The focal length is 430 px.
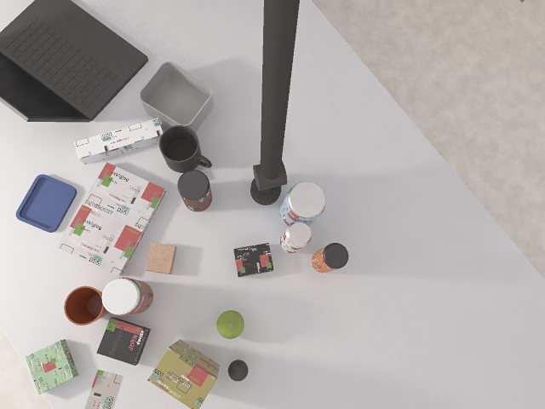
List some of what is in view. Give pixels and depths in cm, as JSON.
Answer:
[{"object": "cup", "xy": [84, 306], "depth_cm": 90.7}, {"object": "box", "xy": [118, 141], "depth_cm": 97.0}]

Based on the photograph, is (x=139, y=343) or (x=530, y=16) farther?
(x=530, y=16)

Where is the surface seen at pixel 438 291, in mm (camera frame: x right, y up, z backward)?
(386, -204, -1000)

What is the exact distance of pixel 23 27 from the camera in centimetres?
103.7

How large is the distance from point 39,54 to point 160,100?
30.6 centimetres

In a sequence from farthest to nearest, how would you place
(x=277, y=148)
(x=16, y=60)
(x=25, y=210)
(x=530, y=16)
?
(x=530, y=16) > (x=16, y=60) > (x=25, y=210) > (x=277, y=148)

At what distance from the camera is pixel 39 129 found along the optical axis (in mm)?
1000

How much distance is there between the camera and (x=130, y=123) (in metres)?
1.02

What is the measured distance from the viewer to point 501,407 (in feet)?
3.13

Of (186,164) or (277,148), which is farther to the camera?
(186,164)

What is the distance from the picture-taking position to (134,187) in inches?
38.04

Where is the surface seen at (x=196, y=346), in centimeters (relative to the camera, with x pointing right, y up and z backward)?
(-16.5, -30.6, -92.6)

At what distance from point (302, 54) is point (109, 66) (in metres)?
0.48

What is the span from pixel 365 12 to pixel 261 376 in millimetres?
1578

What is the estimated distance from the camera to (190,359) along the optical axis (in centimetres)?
77.9

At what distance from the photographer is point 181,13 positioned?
1.10 metres

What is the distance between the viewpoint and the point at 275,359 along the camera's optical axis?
0.94 metres

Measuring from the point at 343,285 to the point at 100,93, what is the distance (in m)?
0.73
